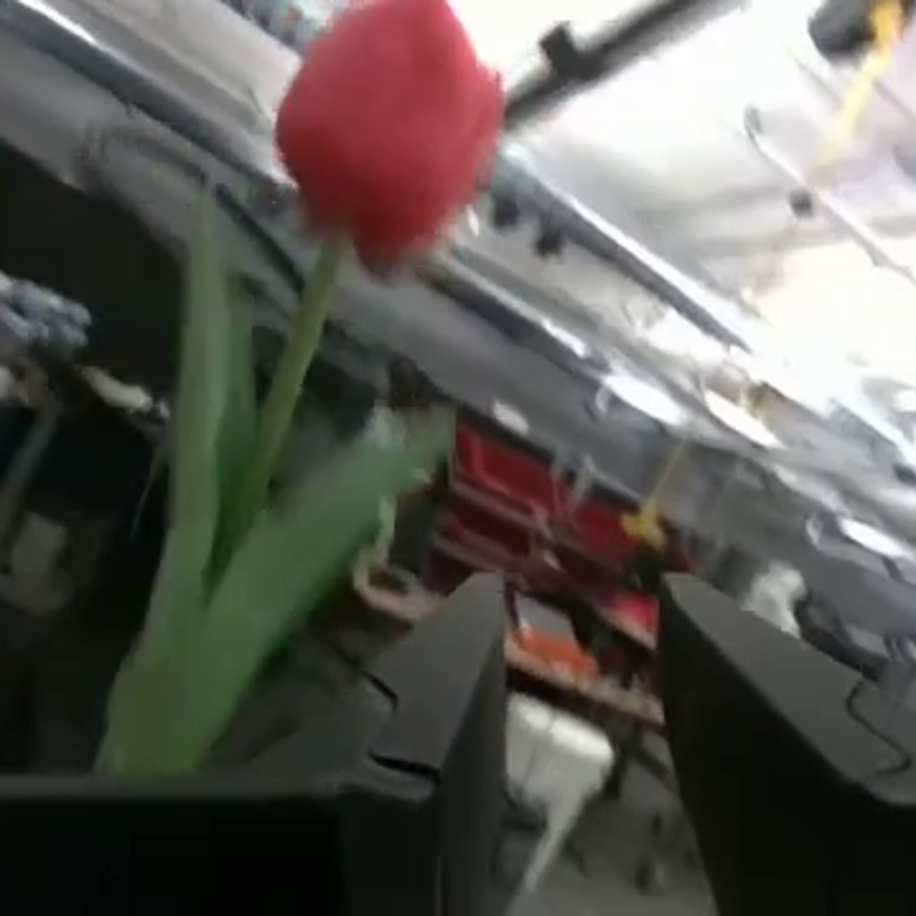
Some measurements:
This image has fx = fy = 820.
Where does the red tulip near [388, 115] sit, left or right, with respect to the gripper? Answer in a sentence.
Compared with the jaws, the red tulip near [388, 115] is off to the left.

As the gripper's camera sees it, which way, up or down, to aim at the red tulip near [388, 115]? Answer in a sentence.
To face the red tulip near [388, 115] head-on, the arm should shift in its camera frame up.

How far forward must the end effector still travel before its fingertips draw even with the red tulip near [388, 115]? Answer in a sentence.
In the pointing direction, the distance still to close between the jaws and the red tulip near [388, 115] is 2.0 inches.

